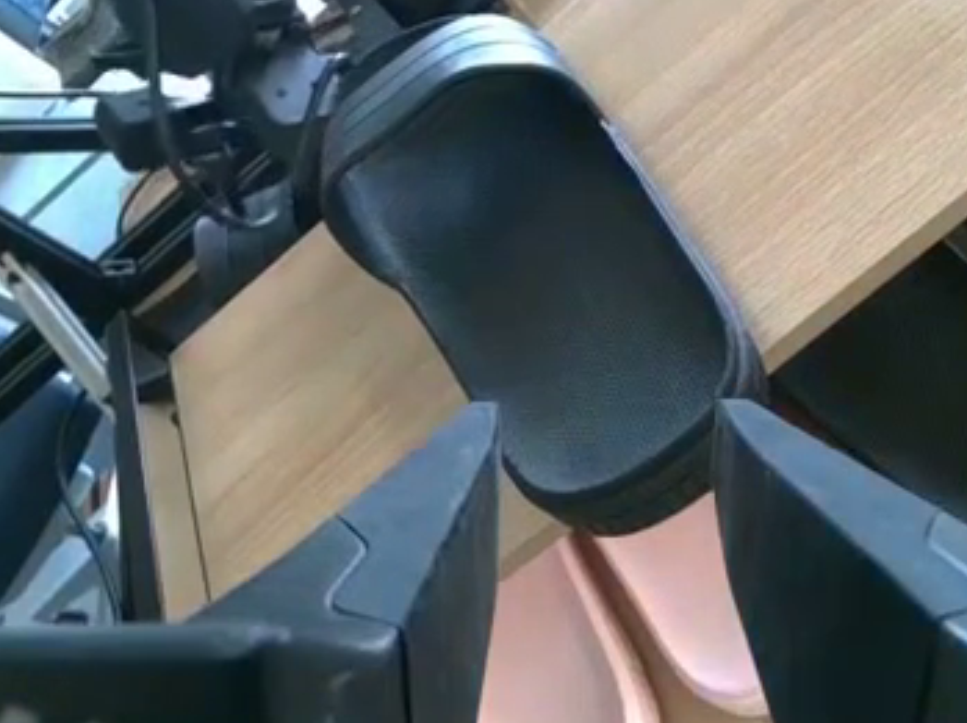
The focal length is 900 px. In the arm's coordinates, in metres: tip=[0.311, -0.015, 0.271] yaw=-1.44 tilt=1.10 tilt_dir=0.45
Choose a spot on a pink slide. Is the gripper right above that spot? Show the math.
Pink slide: pixel (566, 713)
Spot straight below the gripper: (904, 678)
Offset right in the image ≈ -0.156 m
Offset up in the image ≈ 0.031 m, ignoring height (the point only appears below the landing spot because of the viewpoint)
Image right, in the arm's axes = (cos(yaw), sin(yaw)) = (cos(-1.44), sin(-1.44)) = (0.130, -0.991)
Image up, in the arm's axes = (-sin(yaw), cos(yaw)) = (0.991, 0.130)
Move = offset right × image right + offset up × image up = -0.156 × (0.130, -0.991) + 0.031 × (0.991, 0.130) = (0.010, 0.159) m
Goal = tip + move = (0.311, -0.015) + (0.010, 0.159) = (0.321, 0.144) m
Length of the move = √(0.010² + 0.159²) = 0.159 m
Lined up (within 0.02 m)? 0.159 ≥ 0.02, so no
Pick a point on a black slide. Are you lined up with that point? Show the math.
Black slide: pixel (494, 203)
Spot straight below the gripper: (904, 678)
Offset right in the image ≈ -0.084 m
Offset up in the image ≈ 0.149 m
Image right, in the arm's axes = (cos(yaw), sin(yaw)) = (cos(-1.44), sin(-1.44)) = (0.130, -0.991)
Image up, in the arm's axes = (-sin(yaw), cos(yaw)) = (0.991, 0.130)
Move = offset right × image right + offset up × image up = -0.084 × (0.130, -0.991) + 0.149 × (0.991, 0.130) = (0.137, 0.103) m
Goal = tip + move = (0.311, -0.015) + (0.137, 0.103) = (0.448, 0.088) m
Length of the move = √(0.137² + 0.103²) = 0.171 m
Lined up (within 0.02 m)? 0.171 ≥ 0.02, so no
